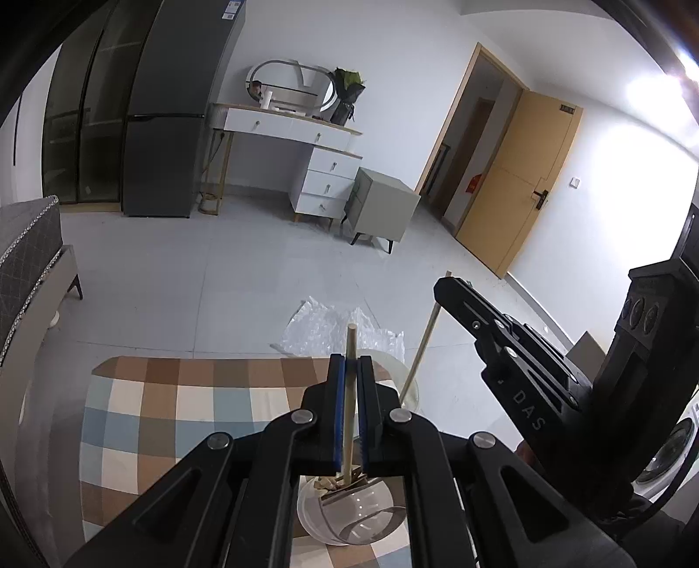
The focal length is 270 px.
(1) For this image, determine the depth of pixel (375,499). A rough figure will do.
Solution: 25 cm from the camera.
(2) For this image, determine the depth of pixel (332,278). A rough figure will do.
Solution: 143 cm from the camera.
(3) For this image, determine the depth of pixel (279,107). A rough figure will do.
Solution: 148 cm from the camera.
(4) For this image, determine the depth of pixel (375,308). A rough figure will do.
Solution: 134 cm from the camera.
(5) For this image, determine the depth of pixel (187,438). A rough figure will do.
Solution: 30 cm from the camera.
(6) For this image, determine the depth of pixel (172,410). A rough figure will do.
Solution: 33 cm from the camera.
